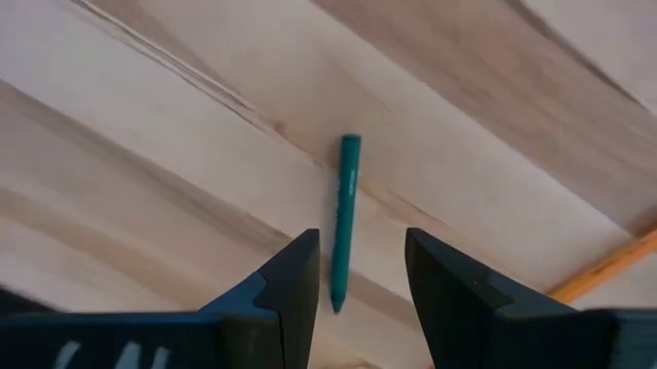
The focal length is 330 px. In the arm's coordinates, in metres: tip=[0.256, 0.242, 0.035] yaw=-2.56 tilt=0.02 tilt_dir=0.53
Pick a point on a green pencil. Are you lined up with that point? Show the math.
Green pencil: at (345, 219)
Spot straight below the gripper: (360, 195)
Gap right in the picture ≈ -0.007 m
Gap up in the picture ≈ -0.011 m
Picture right, in the arm's axes = (cos(yaw), sin(yaw)) = (cos(-2.56), sin(-2.56)) = (-0.836, -0.549)
Picture up, in the arm's axes = (-sin(yaw), cos(yaw)) = (0.549, -0.836)
Move = gap right * picture right + gap up * picture up = -0.007 * (-0.836, -0.549) + (-0.011) * (0.549, -0.836) = (0.000, 0.013) m
New position = tip + move = (0.256, 0.242) + (0.000, 0.013) = (0.256, 0.255) m
Distance to move = sqrt(0.000^2 + 0.013^2) = 0.013 m
Lined up (within 0.02 m)? 0.013 < 0.02, so yes
